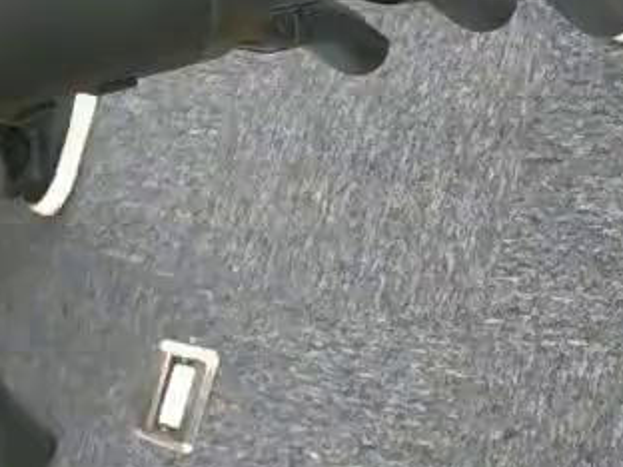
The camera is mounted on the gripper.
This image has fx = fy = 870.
Query: From the camera's point of view, which is nearer: point (172, 410) or point (114, 130)? Format: JSON
Result: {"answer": "point (172, 410)"}
Query: At what distance from the camera does point (444, 100) appear? Use millimeters. Format: JSON
Result: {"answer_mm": 955}
Query: depth of point (586, 124)
Use millimeters. Format: JSON
Result: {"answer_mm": 806}
Query: Tell me: point (116, 356) or point (430, 306), which is nearer the camera? Format: JSON
Result: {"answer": "point (430, 306)"}
Query: how far is it point (114, 130) to point (116, 356)
Use millimeters. Format: JSON
Result: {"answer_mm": 389}
Query: Report the depth value at point (158, 426). Use millimeters. Format: JSON
Result: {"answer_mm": 1158}
